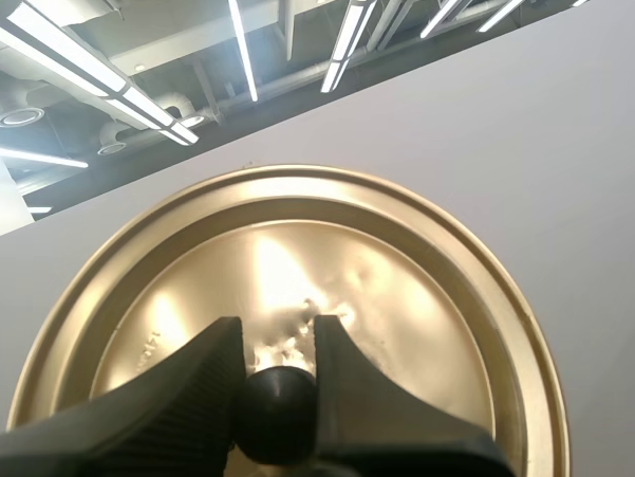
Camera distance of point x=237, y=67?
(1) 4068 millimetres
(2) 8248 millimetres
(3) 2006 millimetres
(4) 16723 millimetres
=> 1
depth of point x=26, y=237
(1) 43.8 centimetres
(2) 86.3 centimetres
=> 1
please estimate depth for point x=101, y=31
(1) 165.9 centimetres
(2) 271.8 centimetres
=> 2
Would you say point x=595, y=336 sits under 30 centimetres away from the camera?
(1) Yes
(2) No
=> 2
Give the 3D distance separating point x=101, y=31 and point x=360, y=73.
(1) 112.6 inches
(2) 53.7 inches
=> 1
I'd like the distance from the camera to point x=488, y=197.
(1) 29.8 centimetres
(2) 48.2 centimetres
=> 2
